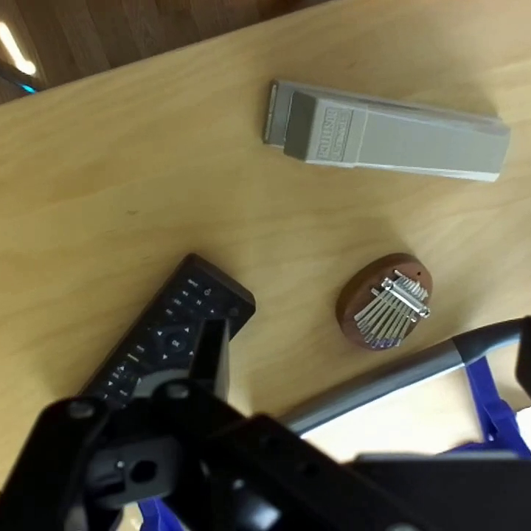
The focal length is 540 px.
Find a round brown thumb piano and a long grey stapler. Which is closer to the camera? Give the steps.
Round brown thumb piano: pixel (386, 302), depth ≈ 35.0 cm
Long grey stapler: pixel (404, 133), depth ≈ 28.0 cm
Compare the depths: 28.0 < 35.0
Closer to the camera: long grey stapler
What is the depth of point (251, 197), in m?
0.337
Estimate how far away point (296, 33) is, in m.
0.304
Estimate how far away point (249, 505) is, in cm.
9.8
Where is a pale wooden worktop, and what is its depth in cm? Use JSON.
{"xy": [93, 184], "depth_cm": 32.5}
